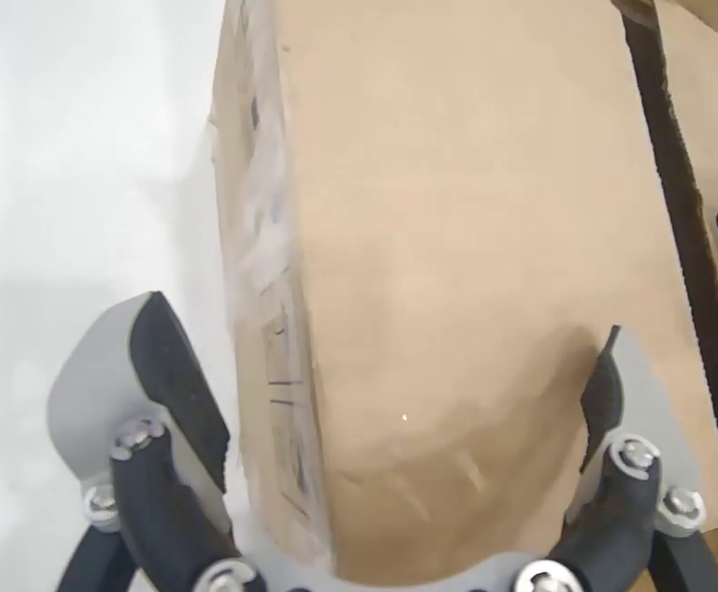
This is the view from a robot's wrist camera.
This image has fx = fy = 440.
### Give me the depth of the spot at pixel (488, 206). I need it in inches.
5.0 in

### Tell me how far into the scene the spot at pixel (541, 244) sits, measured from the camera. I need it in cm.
12.9 cm

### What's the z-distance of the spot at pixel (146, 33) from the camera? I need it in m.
0.276 m

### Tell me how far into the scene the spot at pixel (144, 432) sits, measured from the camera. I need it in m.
0.080 m

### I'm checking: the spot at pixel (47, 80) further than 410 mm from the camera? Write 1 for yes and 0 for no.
0

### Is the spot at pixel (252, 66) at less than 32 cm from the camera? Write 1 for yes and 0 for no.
1

